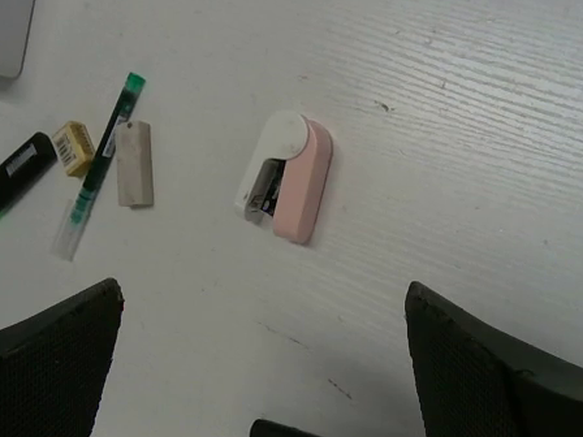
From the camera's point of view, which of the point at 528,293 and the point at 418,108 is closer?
the point at 528,293

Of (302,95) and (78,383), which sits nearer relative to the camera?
(78,383)

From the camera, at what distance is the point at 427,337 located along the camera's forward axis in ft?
0.414

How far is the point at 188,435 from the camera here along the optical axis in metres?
0.324

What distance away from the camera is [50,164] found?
1.234 ft

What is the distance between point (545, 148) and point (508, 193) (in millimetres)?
26

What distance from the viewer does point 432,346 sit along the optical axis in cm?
12.2

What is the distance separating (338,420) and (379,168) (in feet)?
0.460

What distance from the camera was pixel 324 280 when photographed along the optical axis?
0.284 m

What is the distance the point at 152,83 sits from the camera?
0.336m

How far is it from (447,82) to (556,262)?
101mm

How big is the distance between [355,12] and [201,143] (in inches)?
4.69

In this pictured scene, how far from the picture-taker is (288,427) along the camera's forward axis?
11.48 inches

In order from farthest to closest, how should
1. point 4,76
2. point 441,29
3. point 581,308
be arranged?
point 4,76 → point 441,29 → point 581,308

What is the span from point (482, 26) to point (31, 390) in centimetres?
24.4

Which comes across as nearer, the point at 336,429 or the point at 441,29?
the point at 441,29

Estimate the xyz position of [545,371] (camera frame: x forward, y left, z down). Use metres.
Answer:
(0.083, -0.042, 0.025)

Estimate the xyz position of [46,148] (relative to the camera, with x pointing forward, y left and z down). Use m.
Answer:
(0.369, 0.179, -0.051)

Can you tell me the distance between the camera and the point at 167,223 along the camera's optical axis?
0.330 meters

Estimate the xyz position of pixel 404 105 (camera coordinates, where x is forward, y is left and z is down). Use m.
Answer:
(0.265, -0.058, -0.058)

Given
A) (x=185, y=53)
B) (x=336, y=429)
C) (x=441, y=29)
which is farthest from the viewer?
(x=185, y=53)

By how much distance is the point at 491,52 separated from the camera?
247mm

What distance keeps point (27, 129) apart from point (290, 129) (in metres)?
0.238
